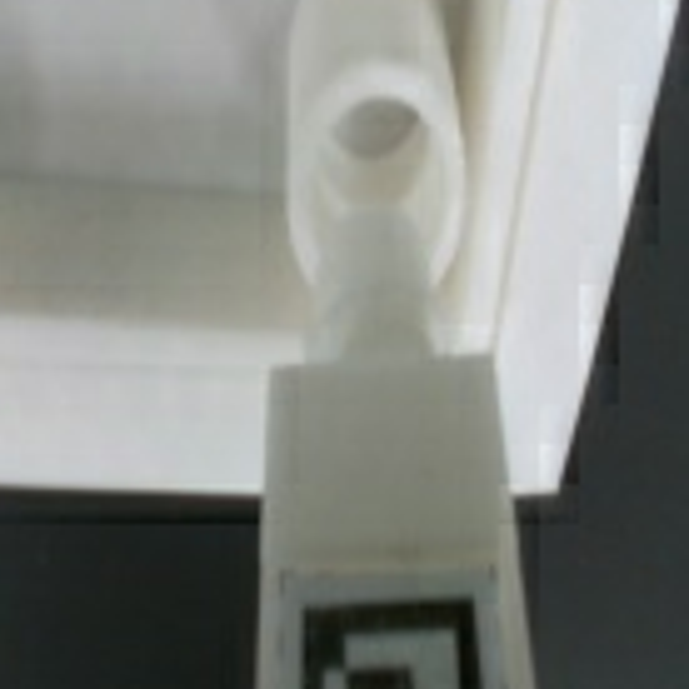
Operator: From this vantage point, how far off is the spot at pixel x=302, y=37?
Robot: The spot at pixel x=302, y=37 sits about 150 millimeters away.
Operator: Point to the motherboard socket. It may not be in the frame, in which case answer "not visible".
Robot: not visible
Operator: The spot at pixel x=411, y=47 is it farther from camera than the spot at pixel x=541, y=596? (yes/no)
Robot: No
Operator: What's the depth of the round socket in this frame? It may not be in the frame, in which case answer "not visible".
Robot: The depth is 167 millimeters.
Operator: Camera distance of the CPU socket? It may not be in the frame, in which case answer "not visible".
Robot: not visible
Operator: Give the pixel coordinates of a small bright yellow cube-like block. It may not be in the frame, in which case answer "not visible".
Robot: not visible
